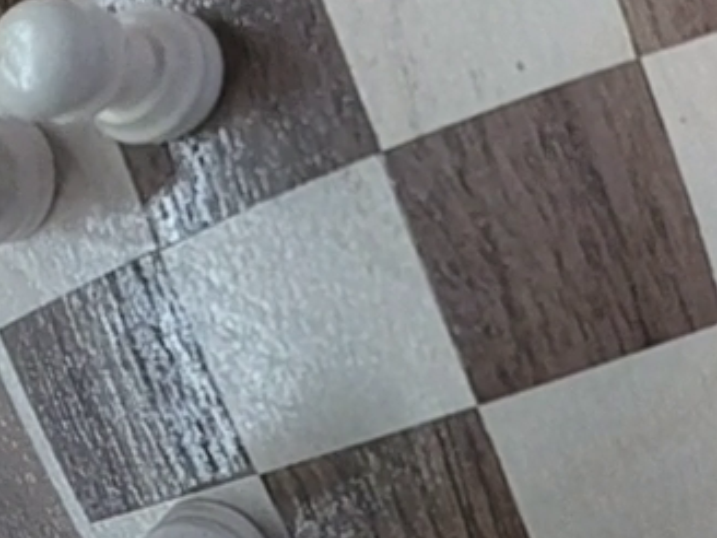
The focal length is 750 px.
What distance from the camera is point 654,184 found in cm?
7.5

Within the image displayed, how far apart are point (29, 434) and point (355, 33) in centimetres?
7.1

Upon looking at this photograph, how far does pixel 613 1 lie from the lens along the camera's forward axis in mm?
73

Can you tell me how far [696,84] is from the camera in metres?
0.07

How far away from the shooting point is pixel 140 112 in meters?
0.07

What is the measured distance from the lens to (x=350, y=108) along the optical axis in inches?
3.19

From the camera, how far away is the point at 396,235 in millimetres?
82

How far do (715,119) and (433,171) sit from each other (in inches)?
1.22

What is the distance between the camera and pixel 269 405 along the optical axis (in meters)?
0.09

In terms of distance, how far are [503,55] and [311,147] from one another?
23 millimetres

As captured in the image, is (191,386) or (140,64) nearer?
(140,64)

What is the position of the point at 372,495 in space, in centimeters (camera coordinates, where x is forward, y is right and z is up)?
(8.8, 0.1, -2.8)

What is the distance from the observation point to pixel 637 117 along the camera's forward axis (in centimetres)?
7.4

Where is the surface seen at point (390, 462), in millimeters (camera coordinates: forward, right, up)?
(87, 4, -23)

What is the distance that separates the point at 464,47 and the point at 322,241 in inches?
1.05

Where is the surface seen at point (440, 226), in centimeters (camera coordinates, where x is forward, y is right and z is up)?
(8.1, 0.9, 0.5)

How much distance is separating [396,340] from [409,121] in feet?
0.08

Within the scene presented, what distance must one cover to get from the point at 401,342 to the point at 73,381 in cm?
4.6

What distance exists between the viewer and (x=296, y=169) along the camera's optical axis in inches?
3.29
